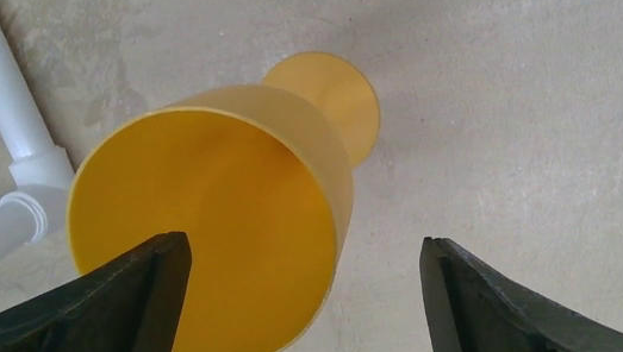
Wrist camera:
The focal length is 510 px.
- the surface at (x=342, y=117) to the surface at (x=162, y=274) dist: 184 millimetres
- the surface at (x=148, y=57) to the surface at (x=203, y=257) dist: 164 millimetres
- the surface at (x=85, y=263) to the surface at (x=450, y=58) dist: 203 millimetres
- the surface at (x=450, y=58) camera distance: 271 millimetres
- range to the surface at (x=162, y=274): 126 millimetres
